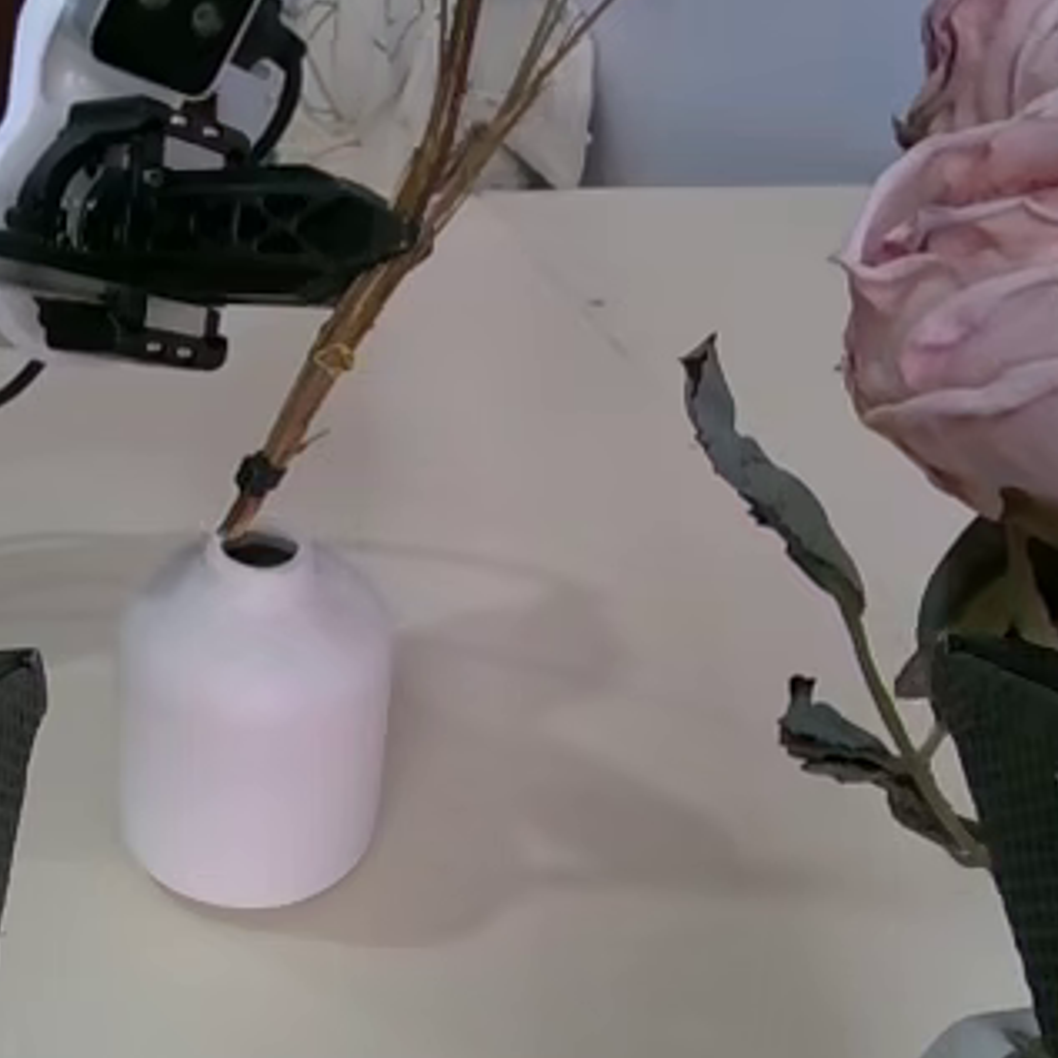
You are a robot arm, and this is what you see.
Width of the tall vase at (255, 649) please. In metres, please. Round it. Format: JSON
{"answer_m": 0.07}

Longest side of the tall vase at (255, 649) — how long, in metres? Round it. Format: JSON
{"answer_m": 0.10}

